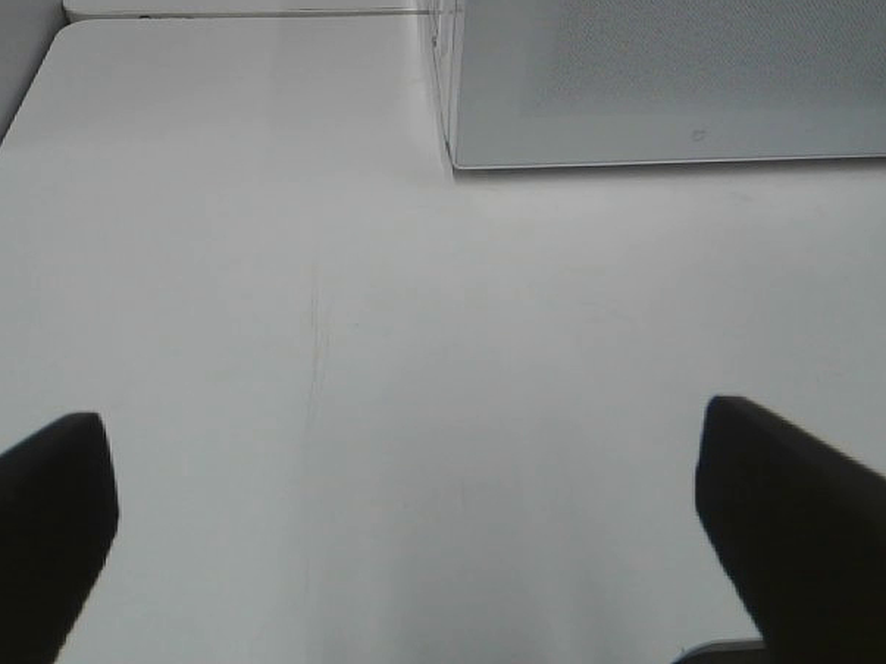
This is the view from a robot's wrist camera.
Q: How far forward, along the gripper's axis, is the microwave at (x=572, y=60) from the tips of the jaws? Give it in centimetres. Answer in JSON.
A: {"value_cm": 40.5}
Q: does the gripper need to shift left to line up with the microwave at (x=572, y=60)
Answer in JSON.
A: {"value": false}
